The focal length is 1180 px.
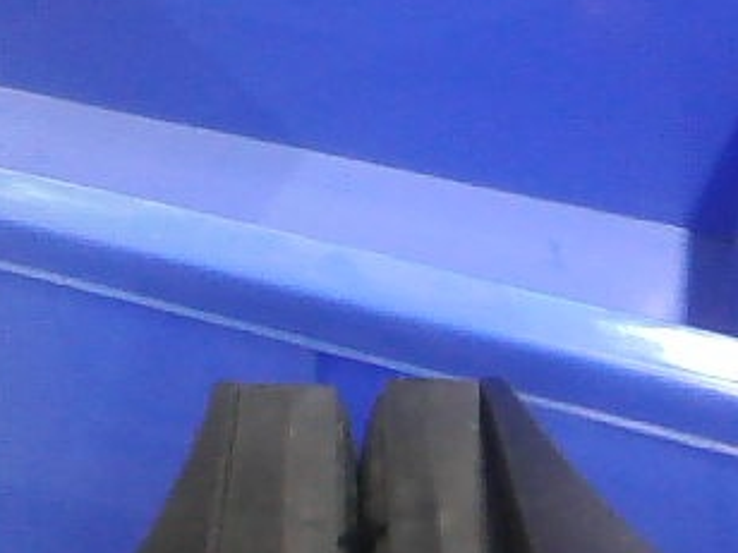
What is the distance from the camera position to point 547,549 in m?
0.088

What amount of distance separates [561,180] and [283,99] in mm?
143

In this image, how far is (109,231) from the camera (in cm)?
23.7

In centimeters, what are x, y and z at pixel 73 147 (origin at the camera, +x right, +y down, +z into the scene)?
(-14.7, -6.4, 58.2)

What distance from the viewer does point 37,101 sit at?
61.5cm

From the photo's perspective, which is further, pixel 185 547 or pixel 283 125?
pixel 283 125

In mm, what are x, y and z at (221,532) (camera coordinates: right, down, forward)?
(-11, 19, 89)

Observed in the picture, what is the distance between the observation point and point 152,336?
257 mm

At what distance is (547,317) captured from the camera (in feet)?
0.753

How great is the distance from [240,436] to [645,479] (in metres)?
0.154

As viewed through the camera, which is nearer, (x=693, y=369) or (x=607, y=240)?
(x=693, y=369)

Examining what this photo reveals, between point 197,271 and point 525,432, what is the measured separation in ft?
0.463

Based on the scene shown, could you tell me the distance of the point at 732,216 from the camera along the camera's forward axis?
555 mm

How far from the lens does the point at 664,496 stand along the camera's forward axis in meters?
0.239

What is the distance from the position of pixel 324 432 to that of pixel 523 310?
0.431 feet

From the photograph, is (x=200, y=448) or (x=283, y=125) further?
(x=283, y=125)

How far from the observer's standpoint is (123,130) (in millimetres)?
599

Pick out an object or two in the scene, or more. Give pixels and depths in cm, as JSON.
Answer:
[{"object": "blue bin", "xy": [312, 300], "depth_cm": 23.2}]
